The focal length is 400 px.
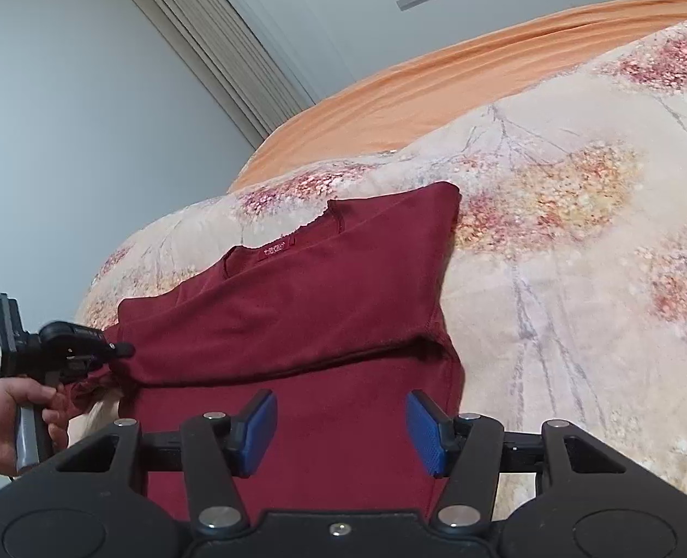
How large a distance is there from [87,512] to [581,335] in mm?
256

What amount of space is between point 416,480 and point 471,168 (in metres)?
0.30

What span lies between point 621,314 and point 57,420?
464mm

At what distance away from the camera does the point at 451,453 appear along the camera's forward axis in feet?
0.29

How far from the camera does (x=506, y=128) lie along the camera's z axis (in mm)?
413

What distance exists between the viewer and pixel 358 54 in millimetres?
2155

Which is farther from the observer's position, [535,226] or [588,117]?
[588,117]

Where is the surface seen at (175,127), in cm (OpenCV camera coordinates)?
(-95.6, -87.4, 207.8)

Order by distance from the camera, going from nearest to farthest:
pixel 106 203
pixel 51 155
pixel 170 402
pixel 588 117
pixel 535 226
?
pixel 535 226, pixel 588 117, pixel 170 402, pixel 51 155, pixel 106 203

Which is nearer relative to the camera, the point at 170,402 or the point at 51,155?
the point at 170,402

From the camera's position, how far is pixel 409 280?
30.7 cm

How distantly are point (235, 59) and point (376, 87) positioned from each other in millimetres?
1566

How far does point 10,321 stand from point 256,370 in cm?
26.2

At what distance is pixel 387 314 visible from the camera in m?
0.31

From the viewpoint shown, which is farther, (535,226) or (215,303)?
(215,303)

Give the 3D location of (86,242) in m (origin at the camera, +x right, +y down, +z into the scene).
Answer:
(-1.104, -0.168, 1.500)

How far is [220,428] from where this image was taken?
9.3 cm

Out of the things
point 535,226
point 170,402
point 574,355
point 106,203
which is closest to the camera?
point 574,355

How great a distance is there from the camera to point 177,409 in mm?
390

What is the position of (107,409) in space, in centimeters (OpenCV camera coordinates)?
(-31.9, 17.3, 46.4)

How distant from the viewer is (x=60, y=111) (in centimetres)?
143.5

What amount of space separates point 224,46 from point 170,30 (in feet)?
1.31

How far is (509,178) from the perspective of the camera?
1.170 ft
